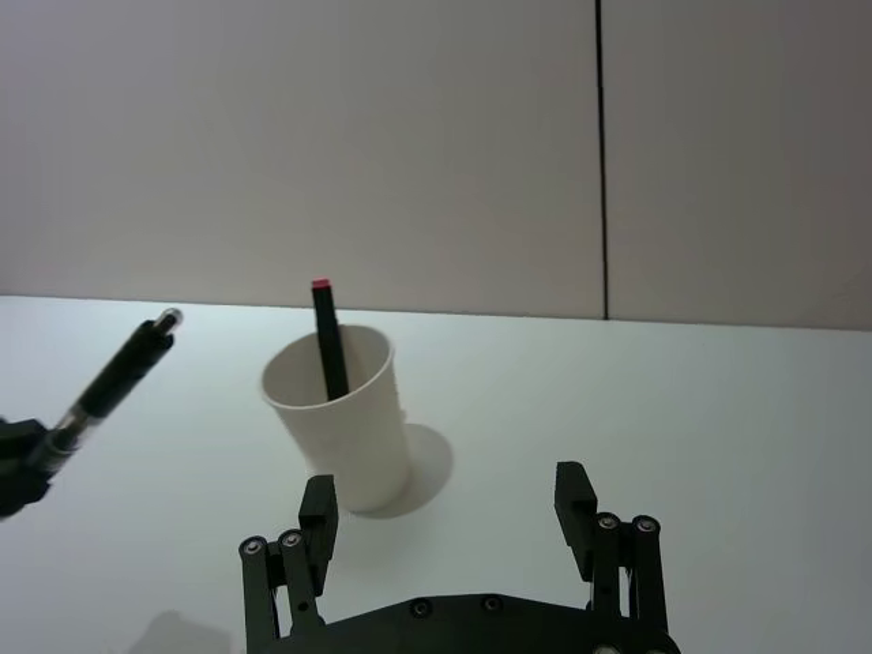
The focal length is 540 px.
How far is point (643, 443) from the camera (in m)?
0.392
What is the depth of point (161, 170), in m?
0.607
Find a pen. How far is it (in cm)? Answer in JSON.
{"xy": [146, 346], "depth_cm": 17.3}
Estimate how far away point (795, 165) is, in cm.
38.1
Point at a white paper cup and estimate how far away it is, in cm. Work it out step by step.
Position in the image: (349, 436)
Edge pixels: (288, 428), (401, 411)
Size in pixels = sqrt((401 - 288)^2 + (428 - 411)^2) = 114 px
True size ≈ 7.4 cm
Distance from the camera = focal length * true size / size in pixels = 540 * 7.4 / 114 = 35.1 cm
